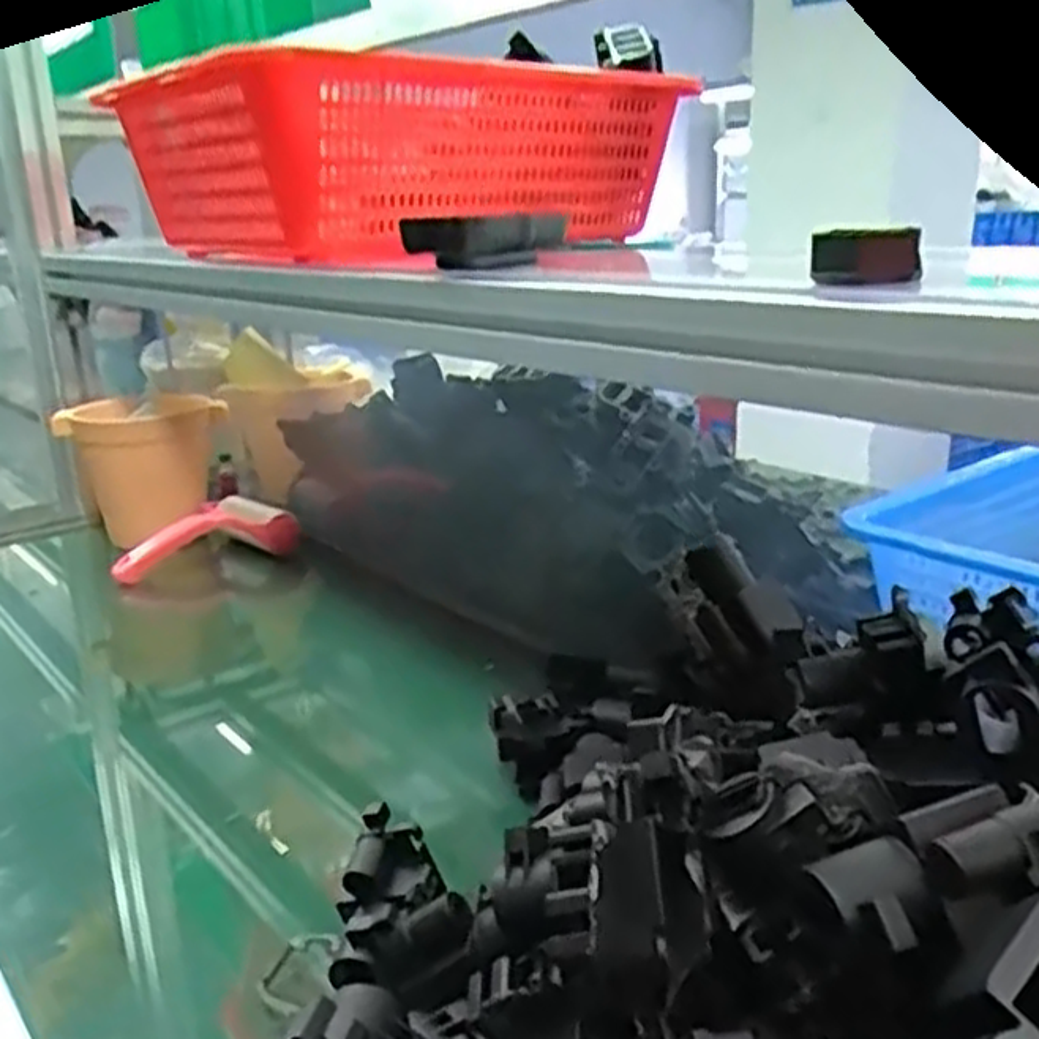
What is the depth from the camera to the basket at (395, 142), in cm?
77.4
